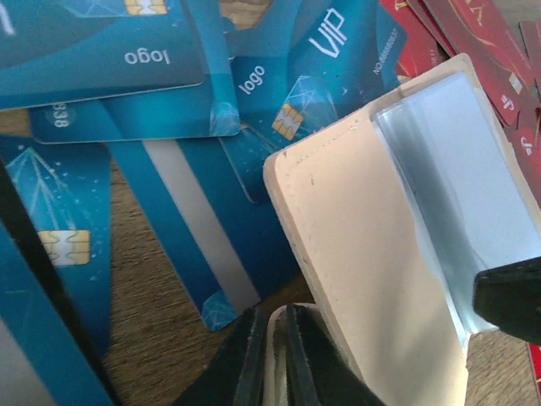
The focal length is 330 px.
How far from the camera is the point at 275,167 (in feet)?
0.204

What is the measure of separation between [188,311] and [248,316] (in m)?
0.019

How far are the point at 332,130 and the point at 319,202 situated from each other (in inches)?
0.88

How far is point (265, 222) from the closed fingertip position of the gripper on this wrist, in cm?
3.1

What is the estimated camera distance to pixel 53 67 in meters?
0.082

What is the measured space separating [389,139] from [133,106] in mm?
83

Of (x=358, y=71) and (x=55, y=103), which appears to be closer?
(x=55, y=103)

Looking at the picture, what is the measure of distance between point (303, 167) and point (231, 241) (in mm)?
39

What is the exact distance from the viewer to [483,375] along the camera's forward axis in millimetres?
140

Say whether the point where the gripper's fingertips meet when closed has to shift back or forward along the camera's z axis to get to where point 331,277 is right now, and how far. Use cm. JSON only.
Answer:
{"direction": "back", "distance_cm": 2.5}

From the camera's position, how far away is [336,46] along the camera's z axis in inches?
4.94

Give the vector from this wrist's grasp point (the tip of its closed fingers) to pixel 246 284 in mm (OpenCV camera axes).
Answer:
(-9, -11, 4)

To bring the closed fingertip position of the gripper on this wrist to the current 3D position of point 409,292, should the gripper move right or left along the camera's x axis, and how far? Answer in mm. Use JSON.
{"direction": "right", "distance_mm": 38}

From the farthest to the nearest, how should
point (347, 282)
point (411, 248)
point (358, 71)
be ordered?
point (358, 71) > point (411, 248) > point (347, 282)

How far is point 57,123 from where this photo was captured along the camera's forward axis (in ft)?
0.267

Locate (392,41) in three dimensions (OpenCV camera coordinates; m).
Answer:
(0.051, -0.070, 0.141)

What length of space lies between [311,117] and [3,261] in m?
0.095

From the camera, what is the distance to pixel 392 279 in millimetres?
89

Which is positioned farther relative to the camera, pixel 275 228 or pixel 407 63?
pixel 407 63

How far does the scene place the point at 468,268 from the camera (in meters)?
0.124

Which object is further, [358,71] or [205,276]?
[358,71]

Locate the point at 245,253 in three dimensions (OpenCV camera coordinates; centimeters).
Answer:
(-0.9, 1.4, 10.0)

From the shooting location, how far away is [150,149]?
91 millimetres

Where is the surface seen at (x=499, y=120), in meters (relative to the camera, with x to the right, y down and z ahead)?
(0.116, -0.044, 0.169)

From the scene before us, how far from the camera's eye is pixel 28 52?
0.262 ft

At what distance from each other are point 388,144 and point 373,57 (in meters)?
0.043

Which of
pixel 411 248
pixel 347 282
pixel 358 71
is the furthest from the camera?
pixel 358 71
